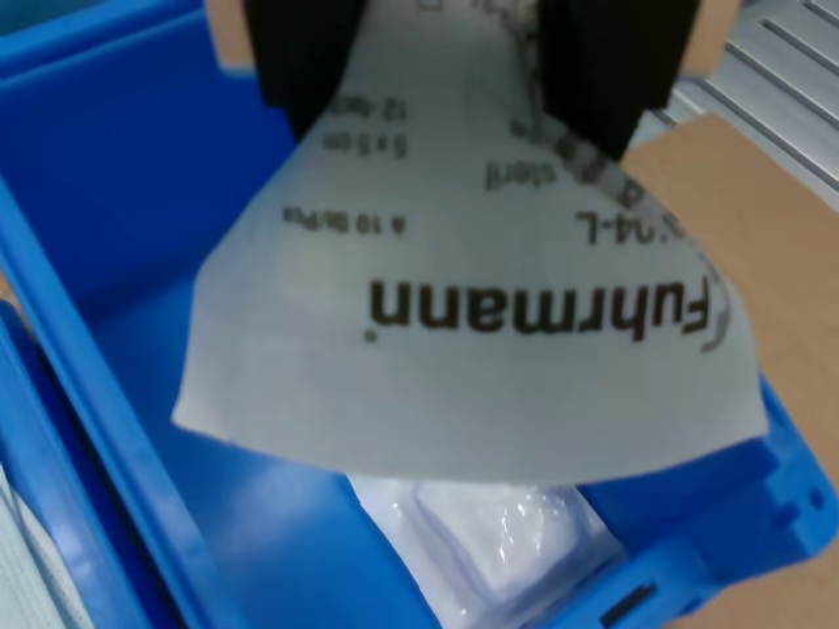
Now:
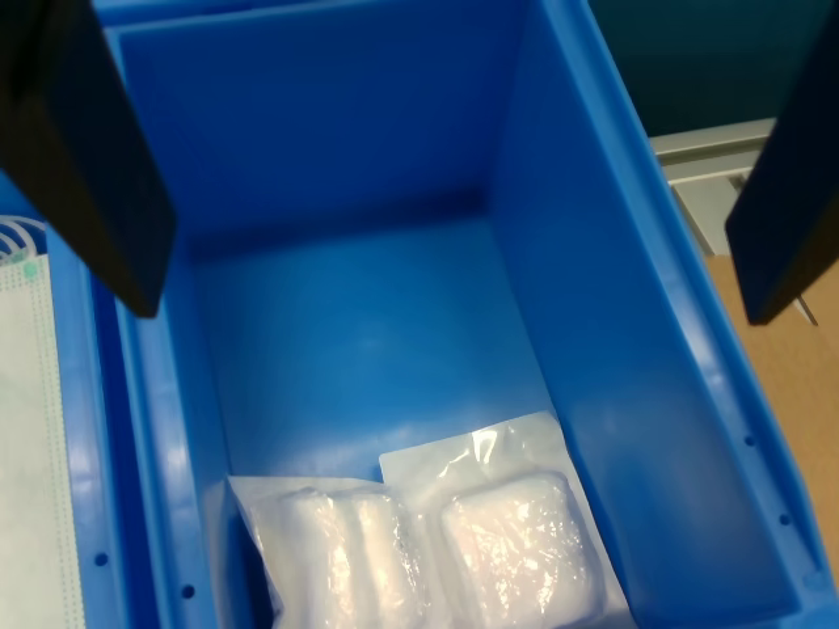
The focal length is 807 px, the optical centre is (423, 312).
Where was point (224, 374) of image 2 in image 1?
[155, 431]
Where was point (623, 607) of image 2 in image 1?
[604, 527]
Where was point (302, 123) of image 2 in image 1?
[168, 158]
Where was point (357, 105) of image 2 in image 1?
[219, 127]
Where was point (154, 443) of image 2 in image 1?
[144, 501]
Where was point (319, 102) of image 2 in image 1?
[181, 132]
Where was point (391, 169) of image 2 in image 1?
[265, 184]
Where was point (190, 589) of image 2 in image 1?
out of view
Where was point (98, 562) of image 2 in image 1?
out of view
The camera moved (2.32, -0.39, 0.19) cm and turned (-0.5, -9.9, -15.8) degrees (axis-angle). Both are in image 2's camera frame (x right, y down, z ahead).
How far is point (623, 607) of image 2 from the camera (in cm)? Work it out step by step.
Match in image 1: (604, 527)
Lens distortion: small
Corrected for the turn = (604, 527) rotated by (0.5, 9.9, 15.8) degrees = (686, 593)
Parallax in x = 686 − 623 = 63 px
Pixels from centre = 686 − 423 = 263 px
Depth = (focal length × move right − pixels from centre × move ahead) ÷ parallax = (807 × 2.32 − 263 × 0.19) ÷ 63 = (1872.24 − 49.97) ÷ 63 = 1822.27 ÷ 63 = 28.9 cm
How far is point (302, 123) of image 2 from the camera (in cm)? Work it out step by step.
Match in image 1: (168, 158)
Lens distortion: small
Corrected for the turn = (168, 158) rotated by (0.5, 9.9, 15.8) degrees = (363, 113)
Parallax in x = 363 − 302 = 61 px
Pixels from centre = 363 − 423 = -60 px
Depth = (focal length × move right − pixels from centre × move ahead) ÷ parallax = (807 × 2.32 − (-60) × 0.19) ÷ 61 = (1872.24 − (-11.4)) ÷ 61 = 1883.64 ÷ 61 = 30.9 cm
